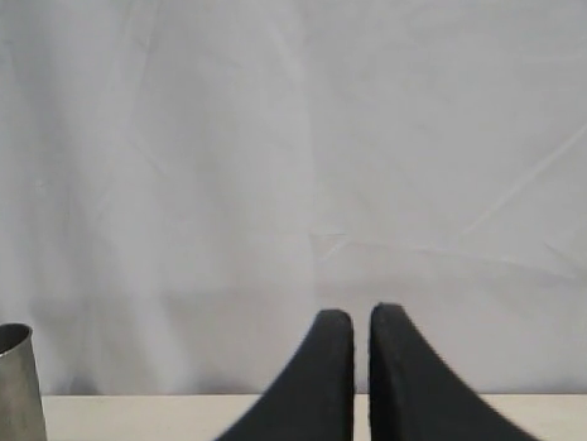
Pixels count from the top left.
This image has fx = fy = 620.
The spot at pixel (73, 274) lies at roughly 29.8in from the camera.
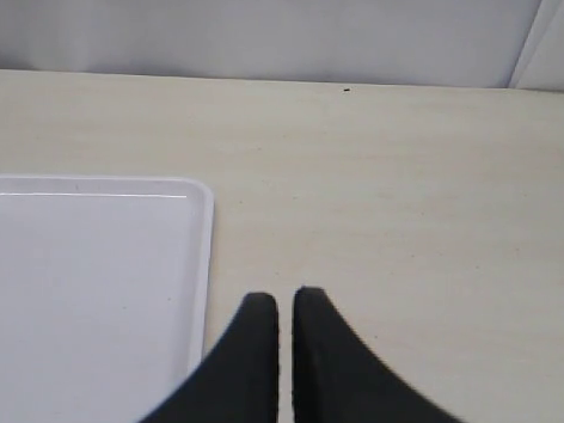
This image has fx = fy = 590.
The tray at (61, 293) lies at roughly 14.1in from the camera.
